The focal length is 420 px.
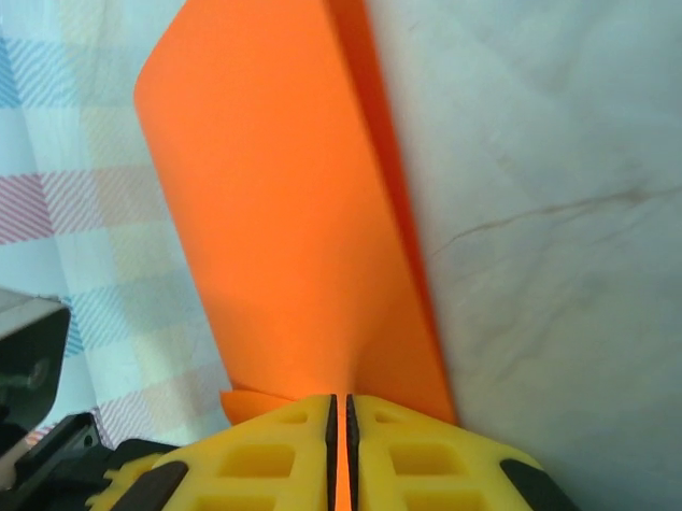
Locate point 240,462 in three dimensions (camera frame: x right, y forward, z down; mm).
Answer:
(-17, 69, 34)

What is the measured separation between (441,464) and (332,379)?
37 mm

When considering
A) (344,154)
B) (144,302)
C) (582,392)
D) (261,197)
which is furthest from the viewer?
(144,302)

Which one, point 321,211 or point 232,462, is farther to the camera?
point 321,211

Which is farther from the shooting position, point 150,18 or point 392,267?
point 150,18

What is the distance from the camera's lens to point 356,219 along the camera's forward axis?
0.267 ft

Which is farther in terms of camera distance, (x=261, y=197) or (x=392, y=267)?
(x=261, y=197)

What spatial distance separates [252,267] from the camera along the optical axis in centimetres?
11.7

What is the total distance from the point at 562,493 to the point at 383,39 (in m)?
0.07

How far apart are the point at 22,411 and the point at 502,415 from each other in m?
0.14

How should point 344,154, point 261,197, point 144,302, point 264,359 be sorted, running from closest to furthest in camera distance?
point 344,154 → point 261,197 → point 264,359 → point 144,302

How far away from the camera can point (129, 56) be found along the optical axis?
0.17 m

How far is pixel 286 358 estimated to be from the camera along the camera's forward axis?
11.6 cm

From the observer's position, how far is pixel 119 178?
221 mm

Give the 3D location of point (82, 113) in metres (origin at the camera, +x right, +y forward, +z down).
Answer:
(-0.160, 0.257, -0.088)

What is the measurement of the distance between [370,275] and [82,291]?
1.485 feet

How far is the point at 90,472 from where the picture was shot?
0.460ft

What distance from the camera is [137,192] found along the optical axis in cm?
20.2

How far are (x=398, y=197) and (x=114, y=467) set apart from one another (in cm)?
14.0

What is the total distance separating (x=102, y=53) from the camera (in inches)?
7.75

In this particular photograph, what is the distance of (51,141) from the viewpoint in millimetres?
380

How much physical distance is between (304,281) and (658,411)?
0.225 feet

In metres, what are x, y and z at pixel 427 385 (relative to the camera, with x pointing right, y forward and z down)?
(0.016, 0.079, 0.024)
